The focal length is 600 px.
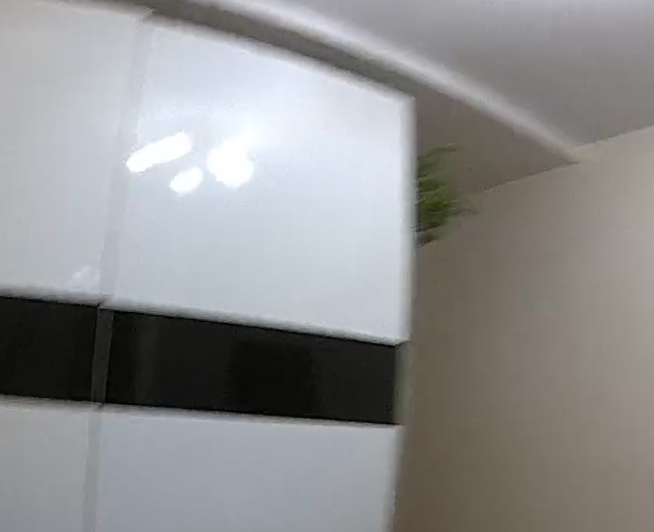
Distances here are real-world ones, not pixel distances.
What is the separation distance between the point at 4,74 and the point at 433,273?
2.343 m

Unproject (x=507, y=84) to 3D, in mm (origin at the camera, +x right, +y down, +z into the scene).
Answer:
(715, -722, 2220)

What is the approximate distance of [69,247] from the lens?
4.366ft

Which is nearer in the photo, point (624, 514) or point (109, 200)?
point (109, 200)

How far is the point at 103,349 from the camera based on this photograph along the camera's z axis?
1.350 metres

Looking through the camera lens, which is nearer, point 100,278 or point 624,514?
point 100,278

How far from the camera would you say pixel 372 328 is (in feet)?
5.745

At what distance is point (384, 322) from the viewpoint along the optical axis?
1.776 meters

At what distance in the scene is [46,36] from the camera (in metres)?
1.371

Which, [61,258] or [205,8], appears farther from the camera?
[205,8]

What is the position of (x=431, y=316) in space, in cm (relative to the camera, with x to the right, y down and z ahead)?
(54.1, 24.5, 308.9)

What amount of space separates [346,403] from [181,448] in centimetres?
50.3

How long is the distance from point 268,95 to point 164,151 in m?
0.363

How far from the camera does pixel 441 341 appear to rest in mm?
2995

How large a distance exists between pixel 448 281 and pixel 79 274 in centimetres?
209.6

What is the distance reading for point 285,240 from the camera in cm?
163.3

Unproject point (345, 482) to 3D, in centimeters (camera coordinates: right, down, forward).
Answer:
(6.3, 60.4, 163.1)

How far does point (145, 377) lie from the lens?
4.574 ft

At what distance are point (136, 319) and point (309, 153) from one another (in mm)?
683

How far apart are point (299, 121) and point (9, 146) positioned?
0.797 metres

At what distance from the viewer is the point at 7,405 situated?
120.1 cm
